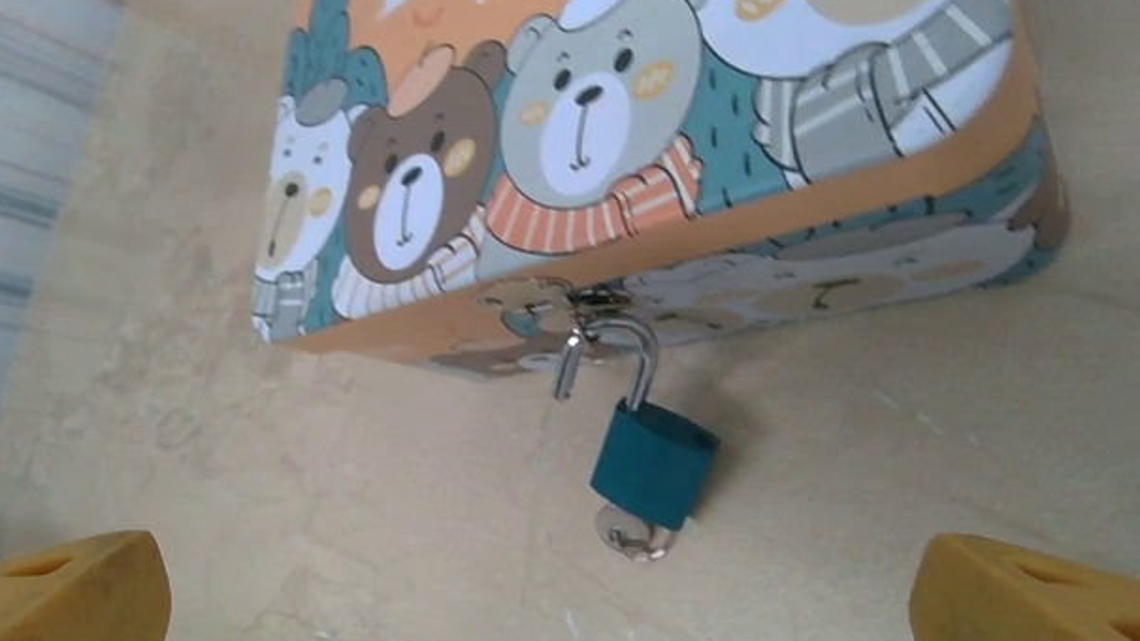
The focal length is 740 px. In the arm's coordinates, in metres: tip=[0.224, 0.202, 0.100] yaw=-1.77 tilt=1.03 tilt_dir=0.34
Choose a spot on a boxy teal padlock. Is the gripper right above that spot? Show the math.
Boxy teal padlock: pixel (656, 460)
Going straight down, the gripper lands at: (811, 572)
Offset right in the picture ≈ -0.025 m
Offset up in the picture ≈ 0.023 m
Picture right, in the arm's axes = (cos(yaw), sin(yaw)) = (cos(-1.77), sin(-1.77)) = (-0.198, -0.980)
Picture up, in the arm's axes = (-sin(yaw), cos(yaw)) = (0.980, -0.198)
Move = offset right × picture right + offset up × picture up = -0.025 × (-0.198, -0.980) + 0.023 × (0.980, -0.198) = (0.027, 0.020) m
Goal = tip + move = (0.224, 0.202) + (0.027, 0.020) = (0.251, 0.222) m
Length of the move = √(0.027² + 0.020²) = 0.034 m
Lined up (within 0.02 m)? 0.034 ≥ 0.02, so no
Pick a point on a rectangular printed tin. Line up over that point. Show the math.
Rectangular printed tin: pixel (686, 80)
Going straight down, the gripper lands at: (811, 572)
Offset right in the picture ≈ 0.019 m, ignoring height (the point only appears left of the landing spot because of the viewpoint)
Offset up in the picture ≈ 0.073 m
Picture right, in the arm's axes = (cos(yaw), sin(yaw)) = (cos(-1.77), sin(-1.77)) = (-0.198, -0.980)
Picture up, in the arm's axes = (-sin(yaw), cos(yaw)) = (0.980, -0.198)
Move = offset right × picture right + offset up × picture up = 0.019 × (-0.198, -0.980) + 0.073 × (0.980, -0.198) = (0.068, -0.033) m
Goal = tip + move = (0.224, 0.202) + (0.068, -0.033) = (0.292, 0.169) m
Length of the move = √(0.068² + (-0.033)²) = 0.076 m
Lined up before moving (within 0.02 m)? 0.076 ≥ 0.02, so no
